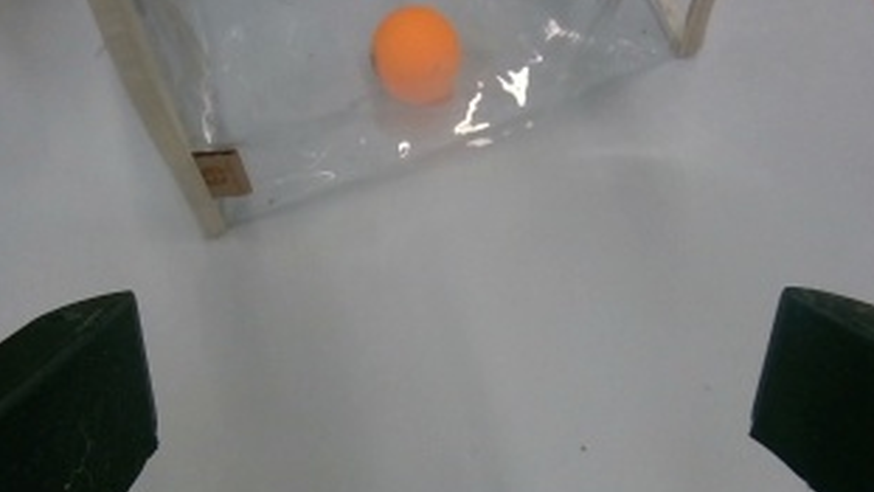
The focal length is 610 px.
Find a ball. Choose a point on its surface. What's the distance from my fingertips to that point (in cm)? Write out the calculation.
Where the fingertips would meet: pixel (457, 358), depth ≈ 11.2 cm
Ball: pixel (420, 49), depth ≈ 27.3 cm
Ahead = object depth - fingertip depth = 27.3 - 11.2 = 16.1 cm
Right of the fingertips ≈ -0.4 cm
Down from the fingertips ≈ -12.9 cm
Straight-line distance = √(ahead² + right² + down²) = √(16.1² + (-0.4)² + (-12.9)²) = 20.6 cm
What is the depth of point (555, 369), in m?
0.266
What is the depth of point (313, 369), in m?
0.275
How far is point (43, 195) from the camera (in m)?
0.301
